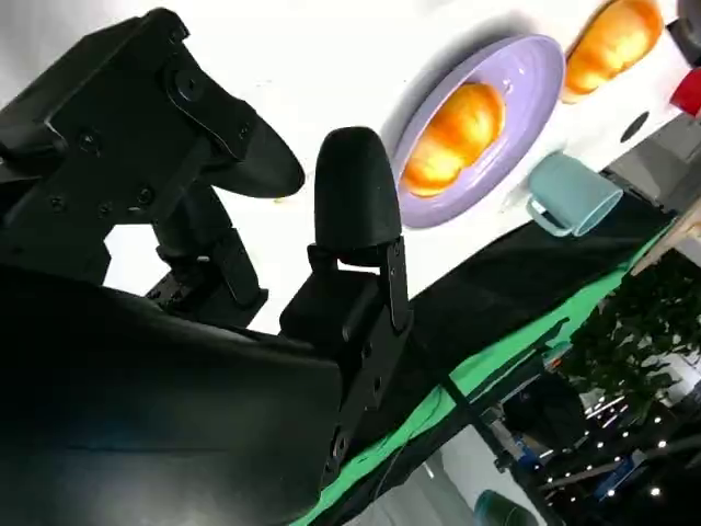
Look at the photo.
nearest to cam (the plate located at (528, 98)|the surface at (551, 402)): the plate located at (528, 98)
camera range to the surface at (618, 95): 547 millimetres
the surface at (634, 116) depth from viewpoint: 647 millimetres
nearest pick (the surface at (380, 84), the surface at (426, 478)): the surface at (380, 84)
